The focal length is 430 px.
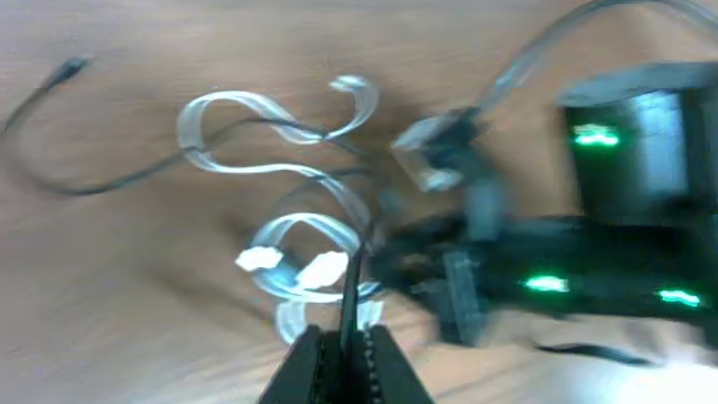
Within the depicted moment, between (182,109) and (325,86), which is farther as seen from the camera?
(325,86)

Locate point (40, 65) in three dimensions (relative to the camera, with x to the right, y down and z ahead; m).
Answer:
(-0.277, -0.119, 0.358)

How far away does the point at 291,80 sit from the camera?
45.9 cm

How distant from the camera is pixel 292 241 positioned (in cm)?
39.1

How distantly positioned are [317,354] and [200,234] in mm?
309

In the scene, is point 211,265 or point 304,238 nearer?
point 211,265

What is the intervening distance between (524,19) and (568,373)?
52.9 cm

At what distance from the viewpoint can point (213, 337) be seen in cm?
33.5

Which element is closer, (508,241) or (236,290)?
(508,241)

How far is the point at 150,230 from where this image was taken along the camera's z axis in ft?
1.132

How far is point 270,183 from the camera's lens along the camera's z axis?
0.405 m

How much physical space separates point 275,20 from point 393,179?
227 mm

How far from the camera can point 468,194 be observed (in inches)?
10.32

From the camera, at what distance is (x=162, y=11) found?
1.401 ft

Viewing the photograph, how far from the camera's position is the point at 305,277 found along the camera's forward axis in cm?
38.2

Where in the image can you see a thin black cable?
(349, 300)

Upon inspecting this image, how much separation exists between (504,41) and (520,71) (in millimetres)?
54

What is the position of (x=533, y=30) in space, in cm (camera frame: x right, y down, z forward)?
(27.8, -27.3, 68.5)
